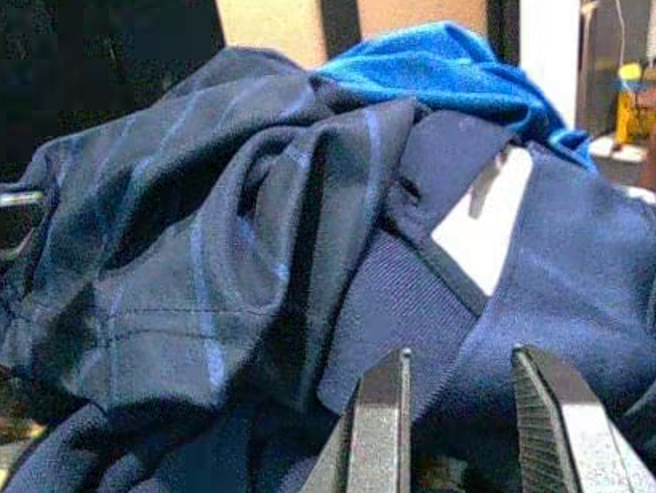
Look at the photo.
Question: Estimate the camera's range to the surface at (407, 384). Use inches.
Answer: 3.8 inches

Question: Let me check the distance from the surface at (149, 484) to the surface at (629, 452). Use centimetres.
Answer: 13.2 centimetres

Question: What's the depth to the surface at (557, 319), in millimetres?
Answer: 179 millimetres

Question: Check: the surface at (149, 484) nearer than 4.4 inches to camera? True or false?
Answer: false

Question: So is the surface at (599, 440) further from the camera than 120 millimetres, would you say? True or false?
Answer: false

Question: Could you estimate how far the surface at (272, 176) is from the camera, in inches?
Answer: 7.8 inches

